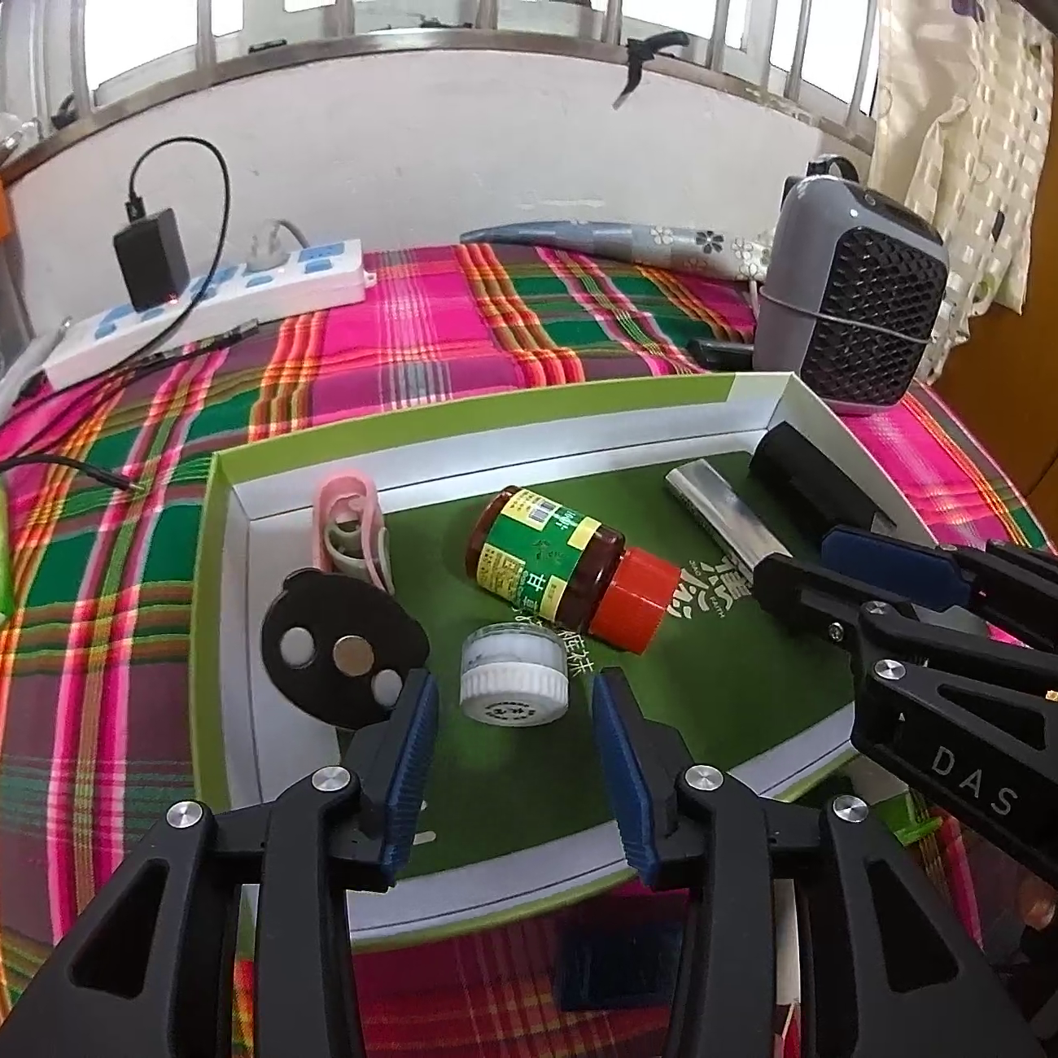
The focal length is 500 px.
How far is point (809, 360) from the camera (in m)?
0.207
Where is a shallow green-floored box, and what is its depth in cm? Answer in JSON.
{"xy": [228, 570], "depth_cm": 13.8}
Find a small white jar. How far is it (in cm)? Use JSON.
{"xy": [513, 671], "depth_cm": 11.4}
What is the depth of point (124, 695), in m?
0.126
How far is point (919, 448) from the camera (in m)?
0.236
